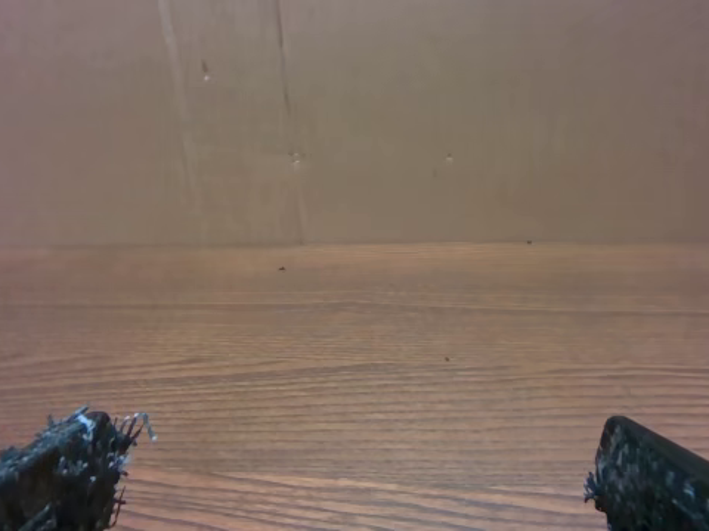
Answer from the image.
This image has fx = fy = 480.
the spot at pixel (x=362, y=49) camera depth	544 millimeters
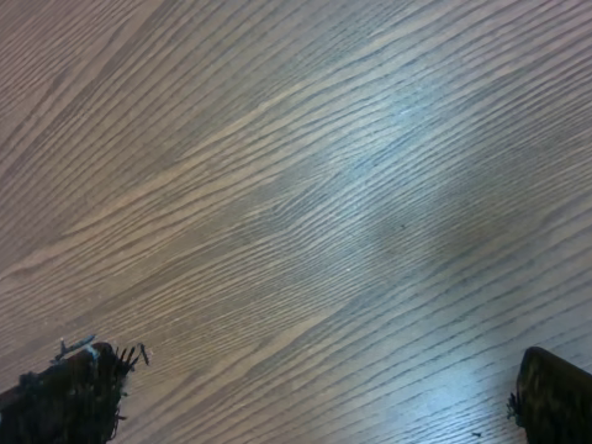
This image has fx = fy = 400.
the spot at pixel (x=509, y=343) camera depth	269 millimeters
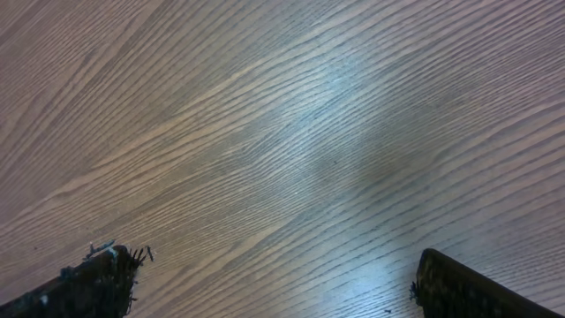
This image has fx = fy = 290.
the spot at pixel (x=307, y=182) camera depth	298 millimeters
